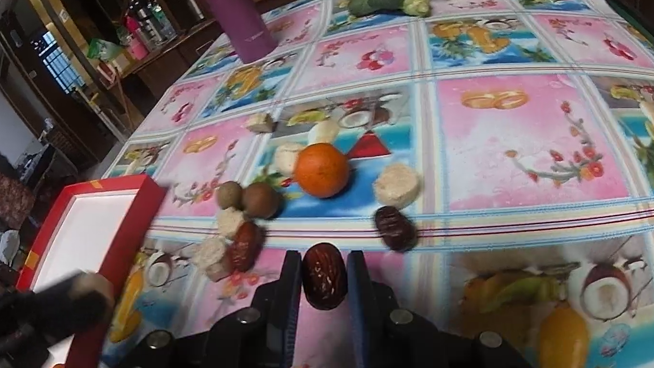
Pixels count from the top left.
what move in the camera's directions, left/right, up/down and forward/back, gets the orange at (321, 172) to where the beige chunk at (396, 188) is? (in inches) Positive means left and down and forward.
(-1.6, 0.3, -0.5)
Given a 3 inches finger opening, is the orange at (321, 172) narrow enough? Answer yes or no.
Yes
